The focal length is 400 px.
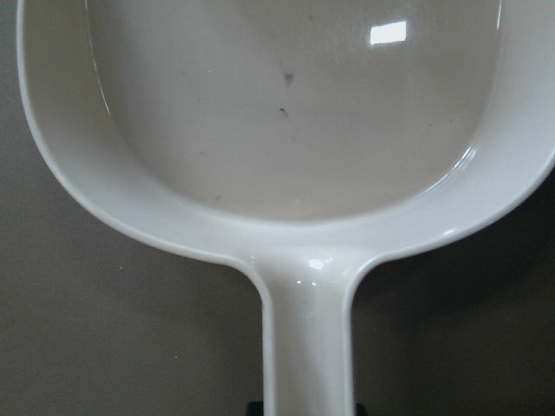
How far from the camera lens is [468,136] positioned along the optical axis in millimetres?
190

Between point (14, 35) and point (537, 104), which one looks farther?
point (14, 35)

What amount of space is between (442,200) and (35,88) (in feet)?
0.58

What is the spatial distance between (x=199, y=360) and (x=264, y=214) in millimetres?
79

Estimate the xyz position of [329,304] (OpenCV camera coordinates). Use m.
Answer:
(0.017, 0.032, 0.136)

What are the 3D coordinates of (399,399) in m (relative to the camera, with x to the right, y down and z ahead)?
(0.059, 0.092, 0.196)

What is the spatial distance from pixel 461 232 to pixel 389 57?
0.302 feet

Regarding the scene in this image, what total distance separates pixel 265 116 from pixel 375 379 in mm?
138

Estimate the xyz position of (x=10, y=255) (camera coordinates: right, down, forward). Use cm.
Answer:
(-13.4, 2.3, 20.1)

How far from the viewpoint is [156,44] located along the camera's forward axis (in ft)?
0.64

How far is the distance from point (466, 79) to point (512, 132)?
36 mm

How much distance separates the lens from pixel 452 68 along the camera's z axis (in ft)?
0.62

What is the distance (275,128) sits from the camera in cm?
19.2

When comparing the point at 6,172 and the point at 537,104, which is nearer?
the point at 537,104

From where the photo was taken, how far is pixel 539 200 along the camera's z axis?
198 millimetres

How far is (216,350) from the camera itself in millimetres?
199

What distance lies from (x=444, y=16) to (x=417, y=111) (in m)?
0.05

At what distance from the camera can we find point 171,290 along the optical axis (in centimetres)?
20.0

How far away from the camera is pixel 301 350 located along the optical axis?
0.433ft

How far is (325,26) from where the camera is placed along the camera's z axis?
0.19 m
